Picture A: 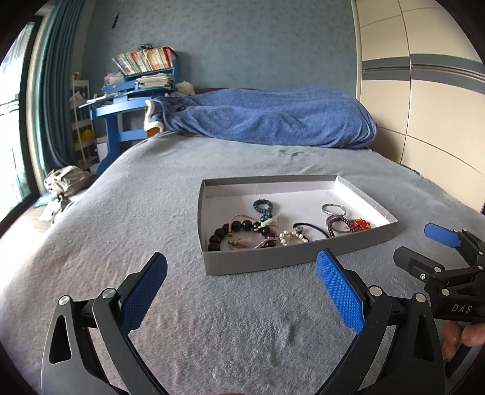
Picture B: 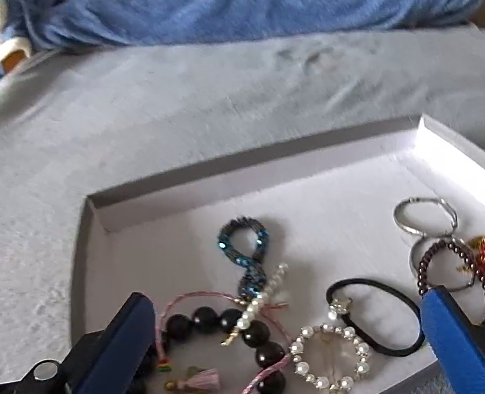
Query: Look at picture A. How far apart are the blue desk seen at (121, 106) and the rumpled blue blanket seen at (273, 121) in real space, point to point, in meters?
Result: 1.186 meters
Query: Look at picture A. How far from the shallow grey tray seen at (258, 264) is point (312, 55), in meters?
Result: 2.088 meters
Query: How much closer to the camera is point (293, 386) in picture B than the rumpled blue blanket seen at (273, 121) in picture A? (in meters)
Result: 0.790 meters
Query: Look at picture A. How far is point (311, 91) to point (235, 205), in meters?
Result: 1.224 meters
